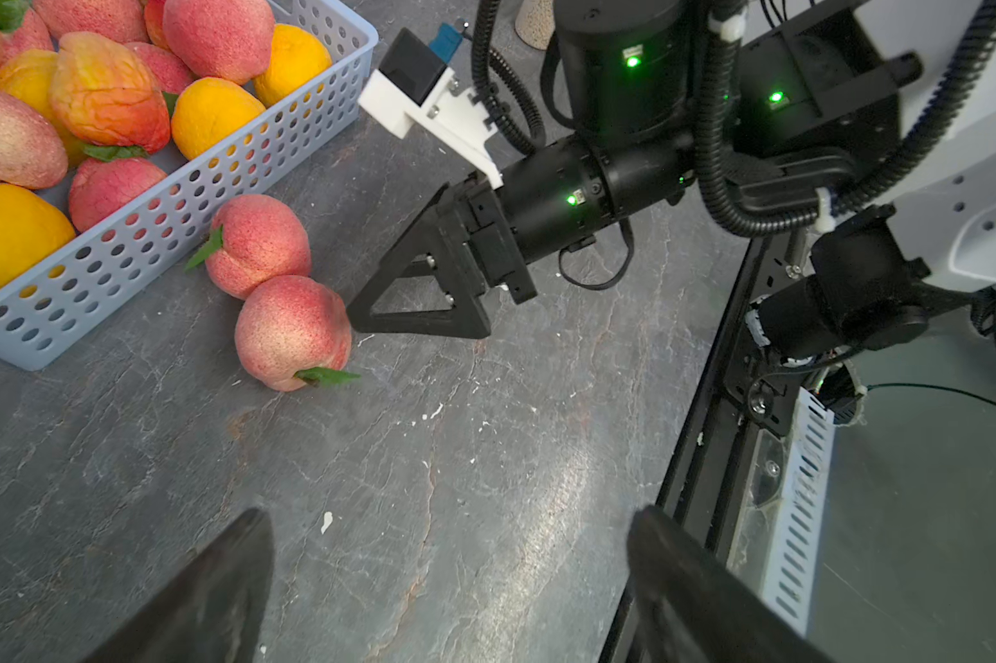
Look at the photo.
How far is the basket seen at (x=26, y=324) laterally from where the fingertips are? Round it. -> left 23 cm
Is the arm lined up on the pink-red peach seen at (x=292, y=329), give or take 4.8 cm? Answer yes or no. -> no
How far is the pink peach seen at (x=82, y=0) displaced sideways from the gripper fingers? Round it. -> left 28 cm
As the gripper's camera sees it, which way, up or down, to aim at the pink peach seen at (x=82, y=0)? -> up
how far forward must the claw go to be level with the basket
Round it. -> 14 cm
Depth estimate for the pink peach seen at (x=82, y=0), please. Round it. -> 32 cm
